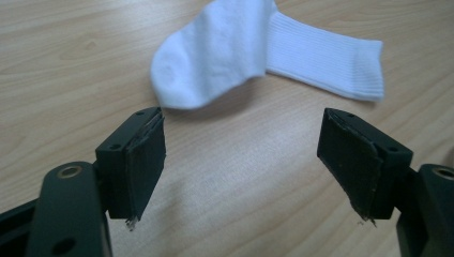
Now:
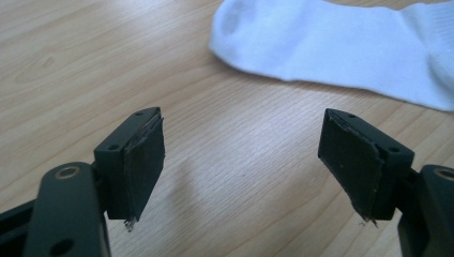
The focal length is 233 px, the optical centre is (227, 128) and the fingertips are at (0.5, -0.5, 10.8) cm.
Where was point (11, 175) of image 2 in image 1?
[51, 134]
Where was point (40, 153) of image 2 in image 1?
[79, 119]
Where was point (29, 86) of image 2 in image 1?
[72, 63]
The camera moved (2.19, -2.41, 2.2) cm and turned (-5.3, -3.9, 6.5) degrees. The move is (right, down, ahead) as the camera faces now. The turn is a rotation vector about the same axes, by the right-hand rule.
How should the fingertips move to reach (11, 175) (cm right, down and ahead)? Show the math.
In image 1: (51, 134)
Lens distortion: small
With the camera's turn undone = (51, 134) rotated by (5.3, 3.9, -6.5) degrees = (76, 131)
Disparity in x = 76 - 11 = 65 px
Pixels from centre = 76 - 227 = -151 px
Depth = (focal length × move right - pixels from centre × move ahead) / disparity = (233 × 2.19 - (-151) × 2.2) / 65 = (510.27 - (-332.2)) / 65 = 842.47 / 65 = 13.0 cm
Right of the camera ≈ -12.2 cm
Down from the camera ≈ 2.6 cm
Offset = (right, down, depth) - fingertips = (-12.2, 2.6, 13.0) - (0.5, -0.5, 10.8) = (-12.7, 3.1, 2.2) cm
Between the fingers? no
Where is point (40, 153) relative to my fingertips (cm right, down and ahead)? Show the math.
In image 1: (79, 119)
Lens distortion: small
With the camera's turn undone = (79, 119) rotated by (5.3, 3.9, -6.5) degrees = (98, 114)
Disparity in x = 98 - 40 = 58 px
Pixels from centre = 98 - 227 = -129 px
Depth = (focal length × move right - pixels from centre × move ahead) / disparity = (233 × 2.19 - (-129) × 2.2) / 58 = (510.27 - (-283.8)) / 58 = 794.07 / 58 = 13.7 cm
Right of the camera = (x - centre x) × depth / focal length = (40 - 227) × 13.7 / 233 = -11.0 cm
Down from the camera = (y - centre y) × depth / focal length = (153 - 128) × 13.7 / 233 = 1.5 cm
Offset = (right, down, depth) - fingertips = (-11.0, 1.5, 13.7) - (0.5, -0.5, 10.8) = (-11.5, 2.0, 2.9) cm
Between the fingers? no
